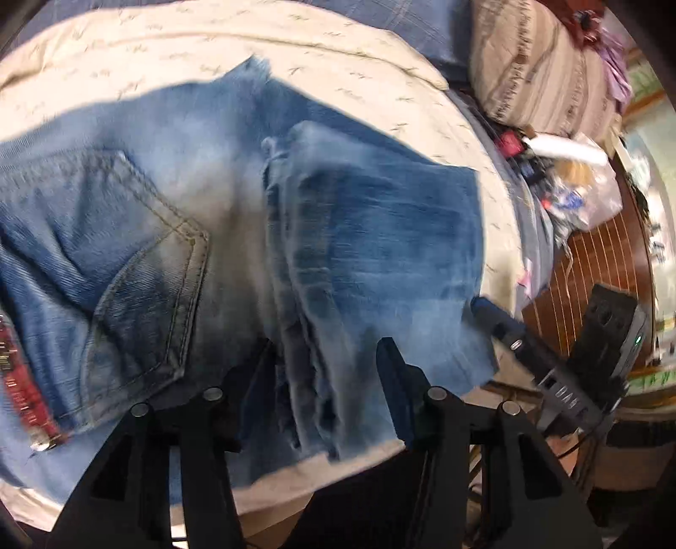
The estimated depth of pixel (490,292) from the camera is 230mm.
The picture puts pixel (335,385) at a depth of 108mm.
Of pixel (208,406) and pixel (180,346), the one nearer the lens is pixel (208,406).
